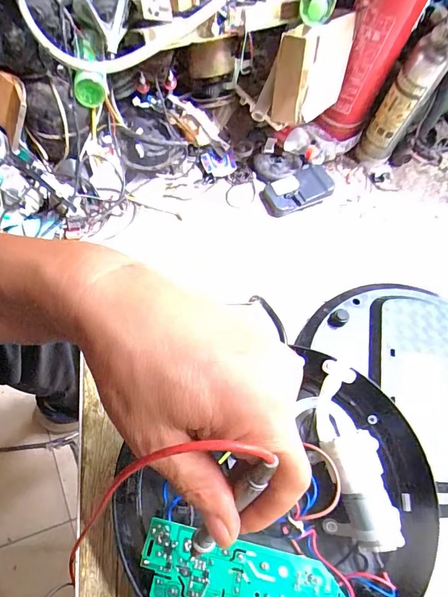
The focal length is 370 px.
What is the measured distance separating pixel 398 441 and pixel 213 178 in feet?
3.04

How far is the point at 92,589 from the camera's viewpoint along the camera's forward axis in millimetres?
230

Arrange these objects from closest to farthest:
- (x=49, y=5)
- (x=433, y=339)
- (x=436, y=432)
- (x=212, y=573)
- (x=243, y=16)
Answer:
(x=212, y=573), (x=436, y=432), (x=433, y=339), (x=49, y=5), (x=243, y=16)

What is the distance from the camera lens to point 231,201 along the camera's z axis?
110.2 centimetres

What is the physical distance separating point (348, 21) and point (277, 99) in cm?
18.3

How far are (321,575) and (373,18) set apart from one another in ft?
3.48

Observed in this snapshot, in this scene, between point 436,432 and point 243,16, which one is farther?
point 243,16

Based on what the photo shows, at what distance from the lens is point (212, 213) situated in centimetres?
110.7

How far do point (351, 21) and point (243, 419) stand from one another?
3.408 ft

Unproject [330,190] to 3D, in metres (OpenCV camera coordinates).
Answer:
(0.260, -0.255, 1.083)

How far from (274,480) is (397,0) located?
1.06m

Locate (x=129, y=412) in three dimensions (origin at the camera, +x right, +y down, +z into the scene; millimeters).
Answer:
(-39, 48, 144)

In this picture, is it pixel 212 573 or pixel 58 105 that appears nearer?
pixel 212 573

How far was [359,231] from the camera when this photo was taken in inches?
45.54

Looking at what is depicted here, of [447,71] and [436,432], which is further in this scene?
[447,71]

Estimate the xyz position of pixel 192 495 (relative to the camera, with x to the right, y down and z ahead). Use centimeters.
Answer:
(-1.5, 9.0, 15.5)

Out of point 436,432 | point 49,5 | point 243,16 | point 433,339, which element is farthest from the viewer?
point 243,16

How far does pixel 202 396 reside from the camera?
13.7 cm

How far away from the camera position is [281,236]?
1.13 meters

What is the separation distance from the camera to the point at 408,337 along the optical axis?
0.37 meters

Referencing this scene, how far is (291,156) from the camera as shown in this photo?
3.766 ft

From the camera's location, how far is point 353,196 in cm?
116.0

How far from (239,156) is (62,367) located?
2.855 ft
